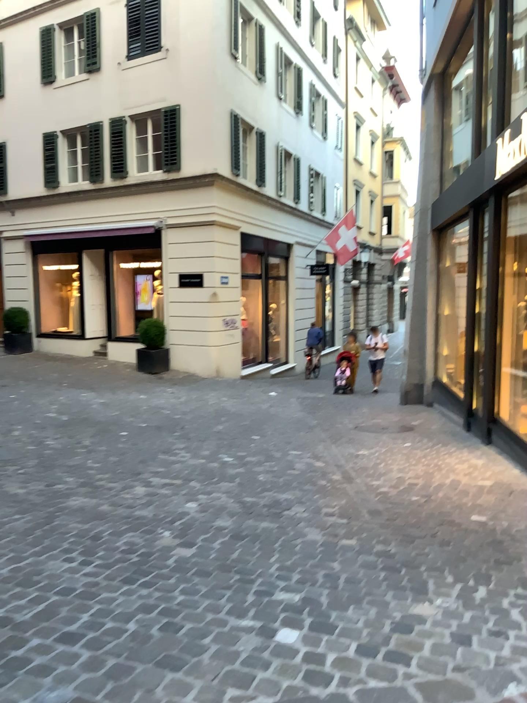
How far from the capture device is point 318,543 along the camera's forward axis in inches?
122

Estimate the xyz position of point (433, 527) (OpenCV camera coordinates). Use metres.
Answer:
(1.01, 1.08, 3.44)

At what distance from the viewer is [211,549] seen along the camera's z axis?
297cm

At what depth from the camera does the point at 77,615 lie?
2.26m

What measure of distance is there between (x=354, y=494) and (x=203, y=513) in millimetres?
1179

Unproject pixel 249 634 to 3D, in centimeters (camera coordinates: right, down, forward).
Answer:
(-5, 106, 214)

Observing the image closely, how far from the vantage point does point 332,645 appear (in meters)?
2.08

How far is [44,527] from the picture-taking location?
128 inches

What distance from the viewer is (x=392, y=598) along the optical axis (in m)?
2.45

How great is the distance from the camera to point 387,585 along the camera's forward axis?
8.50 feet

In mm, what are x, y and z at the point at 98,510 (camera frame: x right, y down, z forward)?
(-1005, 1025, 3594)

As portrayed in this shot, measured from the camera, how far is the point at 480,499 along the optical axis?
13.4 feet

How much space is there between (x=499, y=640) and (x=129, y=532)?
192 centimetres

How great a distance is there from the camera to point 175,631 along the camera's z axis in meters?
2.16
